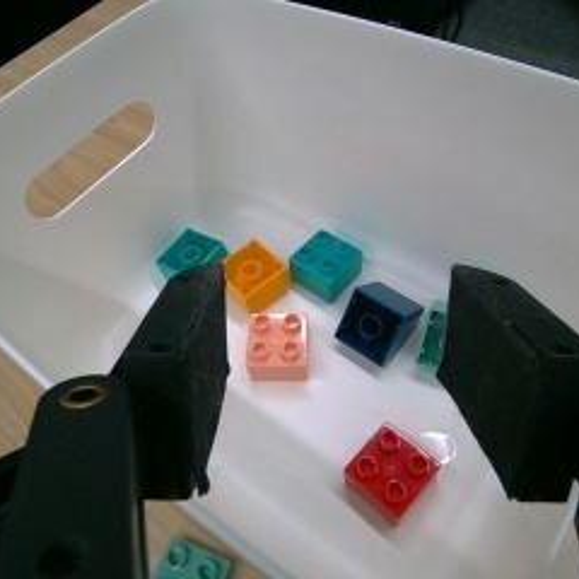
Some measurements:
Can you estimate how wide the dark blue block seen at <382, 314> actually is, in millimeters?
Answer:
About 35 millimeters.
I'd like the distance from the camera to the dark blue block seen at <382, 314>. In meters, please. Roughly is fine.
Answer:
Close to 0.27 meters.
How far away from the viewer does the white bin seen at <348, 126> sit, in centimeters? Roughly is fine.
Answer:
It's 26 centimeters away.
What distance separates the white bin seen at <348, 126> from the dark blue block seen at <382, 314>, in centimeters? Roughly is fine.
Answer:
Roughly 10 centimeters in a straight line.
